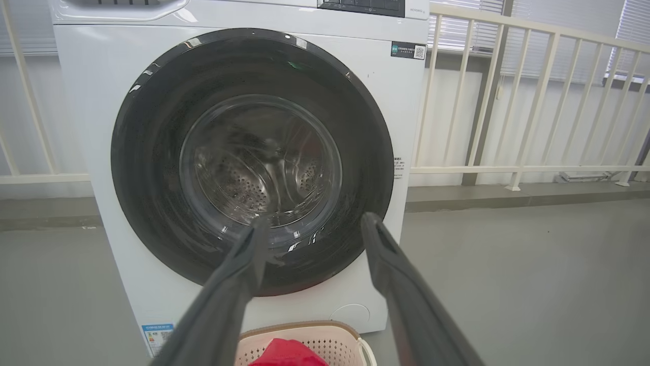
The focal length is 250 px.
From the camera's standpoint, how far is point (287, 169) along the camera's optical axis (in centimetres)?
50.8

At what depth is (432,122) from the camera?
1532 millimetres

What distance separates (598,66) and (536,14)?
22.66 inches

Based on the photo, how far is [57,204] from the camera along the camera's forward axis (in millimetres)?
1235

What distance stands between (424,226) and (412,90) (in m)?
0.972

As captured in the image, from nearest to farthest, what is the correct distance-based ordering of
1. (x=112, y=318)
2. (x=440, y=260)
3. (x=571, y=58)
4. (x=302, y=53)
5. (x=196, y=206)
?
(x=302, y=53) < (x=196, y=206) < (x=112, y=318) < (x=440, y=260) < (x=571, y=58)

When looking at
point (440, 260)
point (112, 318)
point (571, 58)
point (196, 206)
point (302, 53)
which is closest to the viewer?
point (302, 53)

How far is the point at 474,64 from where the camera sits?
1480 millimetres

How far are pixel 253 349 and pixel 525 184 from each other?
6.669 feet

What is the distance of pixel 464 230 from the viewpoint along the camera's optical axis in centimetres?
126.0

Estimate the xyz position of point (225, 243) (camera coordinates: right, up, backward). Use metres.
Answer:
(-0.203, -0.094, -0.492)

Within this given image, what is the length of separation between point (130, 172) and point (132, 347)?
1.747ft

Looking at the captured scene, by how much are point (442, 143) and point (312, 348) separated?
1.468 m

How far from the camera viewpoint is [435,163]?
5.321 ft

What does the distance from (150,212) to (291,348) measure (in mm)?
371

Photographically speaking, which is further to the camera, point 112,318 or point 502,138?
point 502,138

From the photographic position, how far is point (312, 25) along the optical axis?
38.6 centimetres

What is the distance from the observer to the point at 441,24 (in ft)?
4.119

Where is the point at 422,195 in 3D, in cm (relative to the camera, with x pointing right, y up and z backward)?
(59.3, 0.2, -153.0)

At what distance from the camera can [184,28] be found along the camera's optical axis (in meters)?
0.359

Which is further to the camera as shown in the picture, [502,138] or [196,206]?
[502,138]

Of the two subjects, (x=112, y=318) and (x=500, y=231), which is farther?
(x=500, y=231)

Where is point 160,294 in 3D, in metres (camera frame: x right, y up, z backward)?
(-0.348, -0.205, -0.504)
